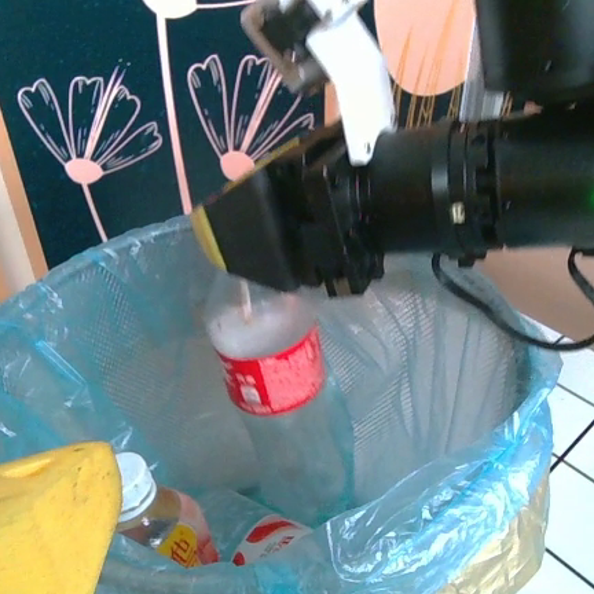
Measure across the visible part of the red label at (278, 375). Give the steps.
Physical size ~ 5.6 cm
Edges: (229, 390), (323, 363)
Size in pixels = sqrt((323 - 229)**2 + (390 - 363)**2) = 98 px
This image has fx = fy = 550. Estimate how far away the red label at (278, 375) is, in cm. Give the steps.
Depth = focal length * physical size / size in pixels = 550 * 5.6 / 98 = 31.4 cm
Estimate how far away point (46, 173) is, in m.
0.425
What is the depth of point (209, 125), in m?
0.507
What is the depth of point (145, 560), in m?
0.170
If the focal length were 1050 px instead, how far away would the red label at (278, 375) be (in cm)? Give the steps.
Depth = focal length * physical size / size in pixels = 1050 * 5.6 / 98 = 60.0 cm
